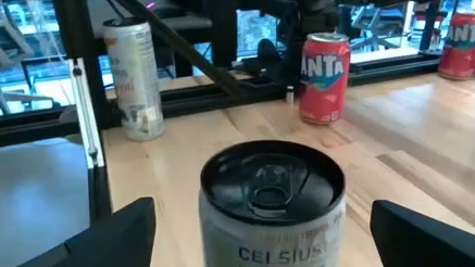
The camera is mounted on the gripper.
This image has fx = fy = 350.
> What is the depth gap between the gripper fingertips and the lid at (272, 180), along the approach direction only?
2.0 cm
> Tell me which way, left or right, the TCP should go for the red soda can at (325, 64).
Options: right | left
right
> how far the canned beverage at (272, 204) from gripper fingers
0.7 cm
> How far away along the pointing direction is the red soda can at (325, 64) from the gripper fingertips?
Options: 39.2 cm | 156.0 cm | 311.1 cm | 78.2 cm
39.2 cm
